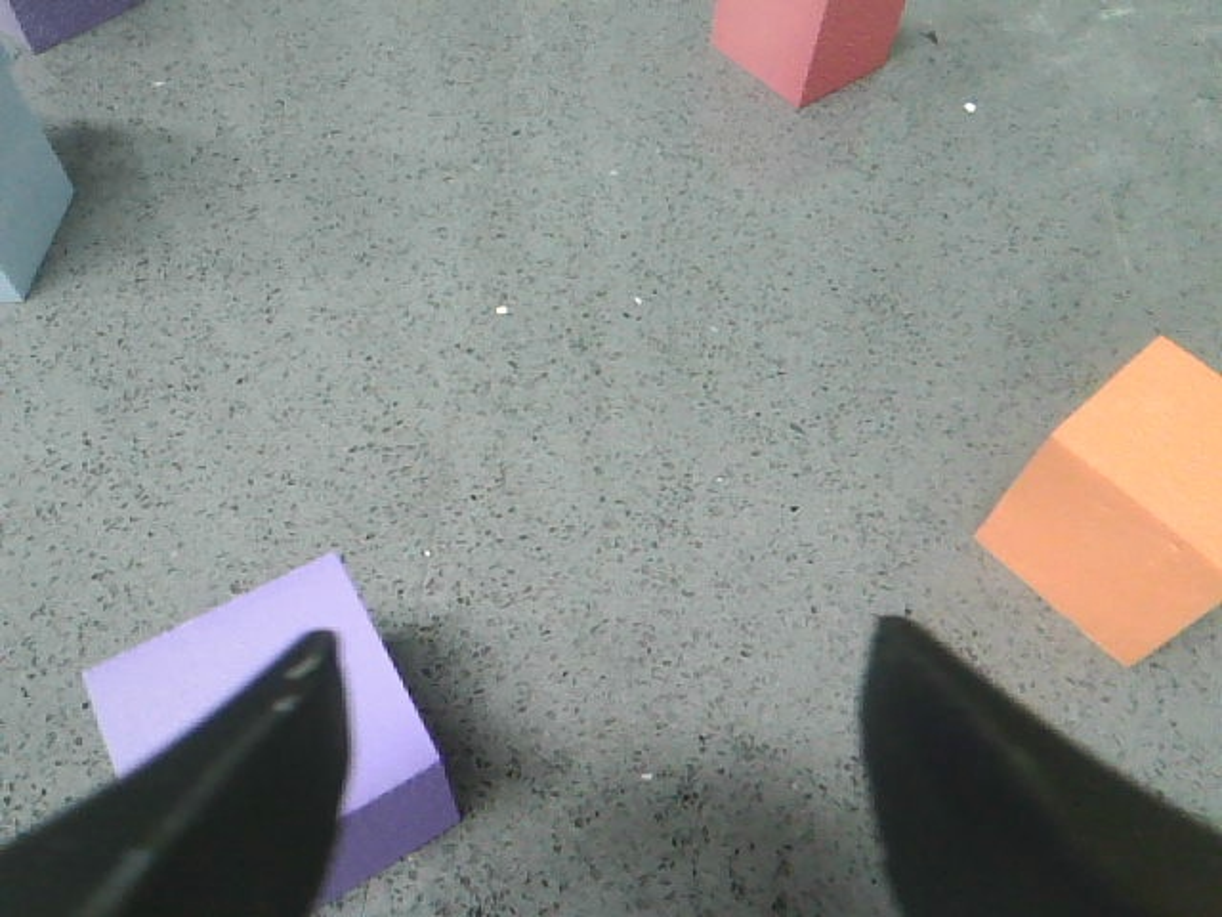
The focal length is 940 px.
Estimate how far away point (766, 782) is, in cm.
26.8
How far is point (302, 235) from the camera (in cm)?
37.5
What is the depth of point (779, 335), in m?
0.36
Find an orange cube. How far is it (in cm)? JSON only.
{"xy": [1110, 524], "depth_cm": 26.7}
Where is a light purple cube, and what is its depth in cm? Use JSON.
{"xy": [155, 692], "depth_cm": 21.4}
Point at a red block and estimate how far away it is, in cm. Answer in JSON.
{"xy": [808, 48], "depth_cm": 41.6}
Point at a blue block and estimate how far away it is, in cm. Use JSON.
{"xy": [35, 190], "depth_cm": 35.3}
